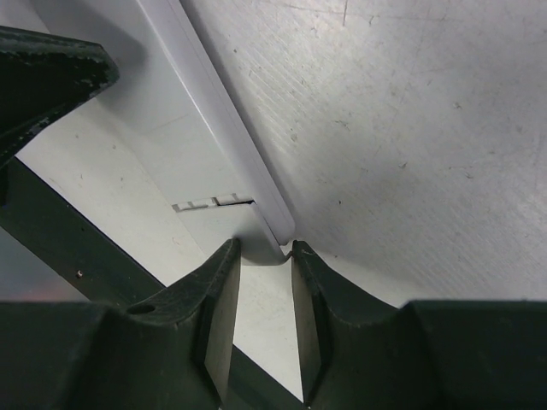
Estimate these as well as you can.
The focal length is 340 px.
- Can you tell how far pixel 338,15 is from the camera? I need it in cm. Number only.
= 9.6
- How long would a straight line from pixel 250,188 to pixel 455,96 be? I need it in cm. Number only.
= 7.3
- What margin of depth does pixel 188,128 have over pixel 467,92? I need it in cm. Number only.
= 3.0
- how far away is pixel 250,188 from the camera in this shot
I need it in cm. Number only.
= 12.8
